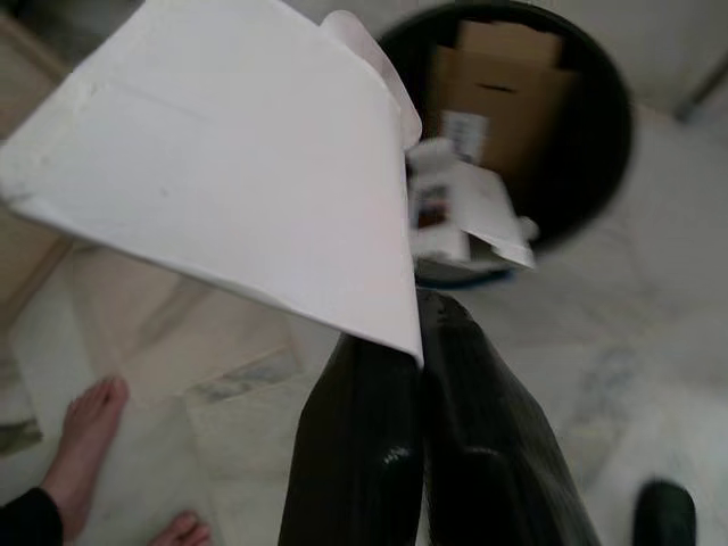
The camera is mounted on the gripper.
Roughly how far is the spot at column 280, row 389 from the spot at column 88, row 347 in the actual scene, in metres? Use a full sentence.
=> Taking depth into account, the spot at column 280, row 389 and the spot at column 88, row 347 are 0.369 metres apart.
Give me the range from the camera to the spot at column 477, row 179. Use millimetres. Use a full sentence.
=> Along the camera's viewing axis, the spot at column 477, row 179 is 543 millimetres out.
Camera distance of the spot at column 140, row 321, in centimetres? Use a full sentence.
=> The distance from the camera to the spot at column 140, row 321 is 79.9 centimetres.
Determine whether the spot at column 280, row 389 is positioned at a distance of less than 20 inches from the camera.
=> no
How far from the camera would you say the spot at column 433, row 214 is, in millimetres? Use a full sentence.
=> Along the camera's viewing axis, the spot at column 433, row 214 is 486 millimetres out.
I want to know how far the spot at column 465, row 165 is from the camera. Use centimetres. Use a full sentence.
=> The distance between the lens and the spot at column 465, row 165 is 57.9 centimetres.
